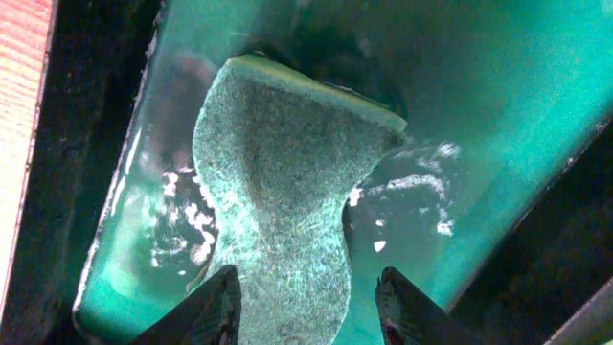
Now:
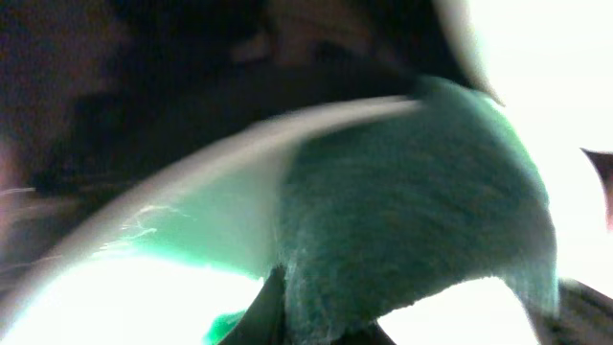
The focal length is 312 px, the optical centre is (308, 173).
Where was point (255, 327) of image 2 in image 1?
on the gripper
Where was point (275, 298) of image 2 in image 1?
on the gripper
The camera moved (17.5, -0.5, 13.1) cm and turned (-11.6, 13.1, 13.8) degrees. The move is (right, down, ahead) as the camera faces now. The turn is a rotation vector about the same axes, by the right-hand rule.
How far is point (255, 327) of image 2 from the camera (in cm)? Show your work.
In image 1: it moves with the camera, so can't triangulate
Depth by eye ≈ 5.9 cm
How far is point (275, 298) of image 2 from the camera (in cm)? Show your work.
In image 1: it moves with the camera, so can't triangulate
Depth by eye ≈ 7.1 cm
